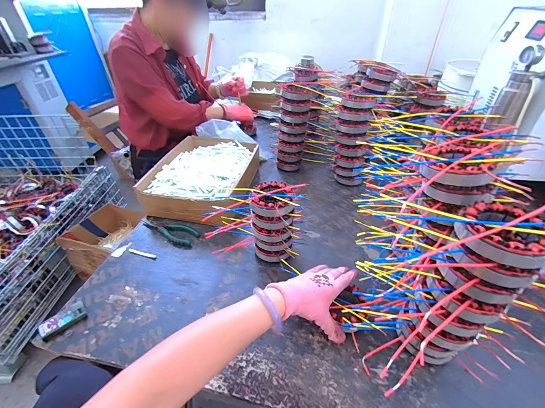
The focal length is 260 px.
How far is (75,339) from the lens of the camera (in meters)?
0.447

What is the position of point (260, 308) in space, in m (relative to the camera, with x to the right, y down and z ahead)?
(-0.016, 0.142, 0.354)

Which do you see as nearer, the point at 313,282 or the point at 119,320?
the point at 313,282

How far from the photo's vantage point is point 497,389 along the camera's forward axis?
384mm

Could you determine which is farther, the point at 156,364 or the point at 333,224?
the point at 333,224

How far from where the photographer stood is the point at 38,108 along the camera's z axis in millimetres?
1539

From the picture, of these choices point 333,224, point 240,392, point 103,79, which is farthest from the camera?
point 103,79

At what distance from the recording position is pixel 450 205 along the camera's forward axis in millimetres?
363

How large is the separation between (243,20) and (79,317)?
1.922 m

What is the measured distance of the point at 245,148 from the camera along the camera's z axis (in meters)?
0.830

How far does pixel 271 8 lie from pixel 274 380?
2.012 metres

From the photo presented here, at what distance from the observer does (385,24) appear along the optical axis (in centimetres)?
130.8

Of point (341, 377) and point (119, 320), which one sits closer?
point (341, 377)

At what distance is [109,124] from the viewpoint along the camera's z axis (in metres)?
1.148

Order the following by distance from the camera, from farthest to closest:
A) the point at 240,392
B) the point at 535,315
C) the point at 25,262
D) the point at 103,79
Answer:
the point at 103,79, the point at 25,262, the point at 535,315, the point at 240,392

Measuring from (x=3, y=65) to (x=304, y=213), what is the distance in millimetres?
1682

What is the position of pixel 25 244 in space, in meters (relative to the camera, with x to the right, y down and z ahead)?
(-0.855, 0.140, 0.905)

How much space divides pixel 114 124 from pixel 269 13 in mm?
1250

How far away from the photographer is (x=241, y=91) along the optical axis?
1010 mm

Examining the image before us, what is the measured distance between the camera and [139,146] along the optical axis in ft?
3.421

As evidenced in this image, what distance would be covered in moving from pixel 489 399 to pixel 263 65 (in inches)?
60.33

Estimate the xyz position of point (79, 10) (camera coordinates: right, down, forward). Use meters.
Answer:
(-1.256, -1.263, 1.699)

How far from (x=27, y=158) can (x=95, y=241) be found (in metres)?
0.561
